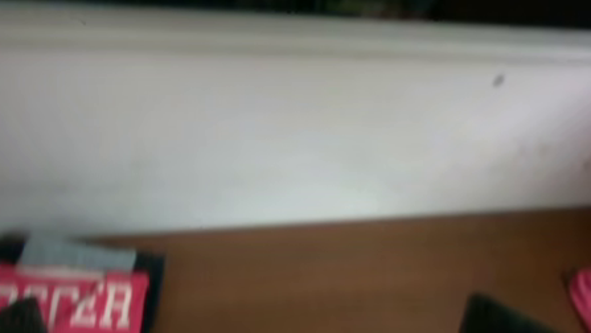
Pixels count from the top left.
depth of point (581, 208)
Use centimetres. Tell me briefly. The estimated depth of point (581, 208) from the camera is 103.8 cm.
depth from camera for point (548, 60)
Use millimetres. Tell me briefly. Looking through the camera, point (548, 60) is about 665 mm away.
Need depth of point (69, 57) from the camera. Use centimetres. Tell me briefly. The estimated depth of point (69, 57) from the camera is 46.4 cm.
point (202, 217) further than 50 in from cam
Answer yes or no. no
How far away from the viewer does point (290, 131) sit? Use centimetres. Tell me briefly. From where the picture was taken, point (290, 131) is about 63.8 cm away.
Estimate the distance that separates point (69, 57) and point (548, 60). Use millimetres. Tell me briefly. The estimated distance from point (548, 60) to point (69, 57) is 660 mm.
